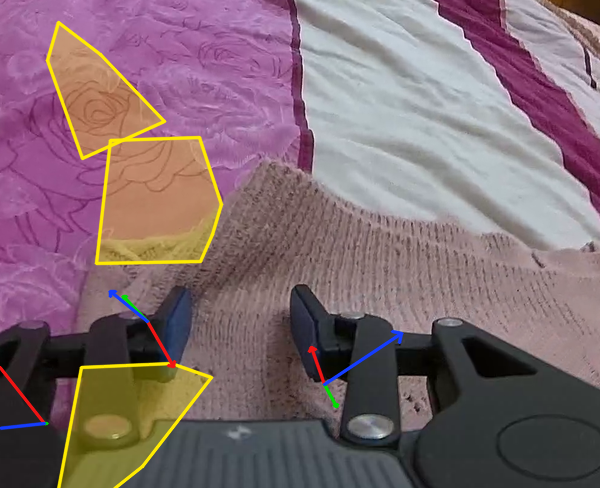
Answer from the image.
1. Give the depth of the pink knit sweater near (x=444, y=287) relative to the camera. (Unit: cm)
20.0
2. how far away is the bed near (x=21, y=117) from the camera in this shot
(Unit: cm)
20.3
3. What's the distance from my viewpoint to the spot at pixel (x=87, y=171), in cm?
20.4
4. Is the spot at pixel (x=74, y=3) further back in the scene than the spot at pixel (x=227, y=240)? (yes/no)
Yes
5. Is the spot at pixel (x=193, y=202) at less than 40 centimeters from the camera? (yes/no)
Yes
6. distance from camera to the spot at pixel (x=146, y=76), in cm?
27.6
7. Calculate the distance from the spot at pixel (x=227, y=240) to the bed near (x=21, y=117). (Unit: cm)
14.5
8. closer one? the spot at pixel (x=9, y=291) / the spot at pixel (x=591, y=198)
spot at pixel (x=9, y=291)
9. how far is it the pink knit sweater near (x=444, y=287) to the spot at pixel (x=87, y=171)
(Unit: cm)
18.1
